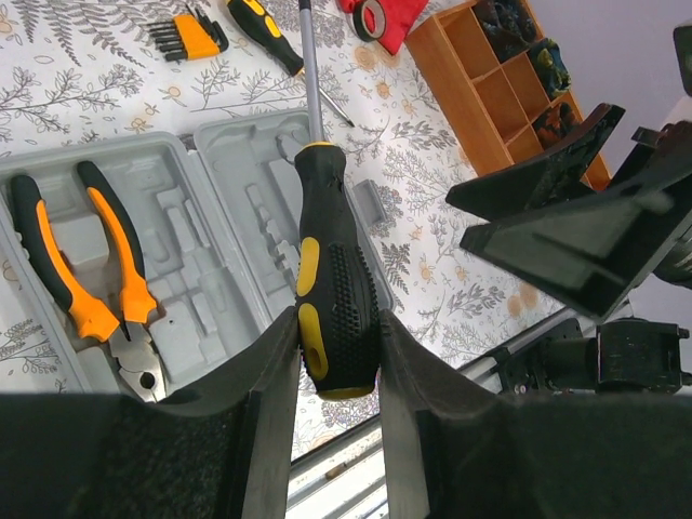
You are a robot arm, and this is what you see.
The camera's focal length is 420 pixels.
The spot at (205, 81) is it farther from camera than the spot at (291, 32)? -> no
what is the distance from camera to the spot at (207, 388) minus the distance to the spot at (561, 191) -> roughly -0.21 m
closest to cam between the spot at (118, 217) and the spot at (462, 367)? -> the spot at (118, 217)
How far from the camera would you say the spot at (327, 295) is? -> roughly 0.12 m
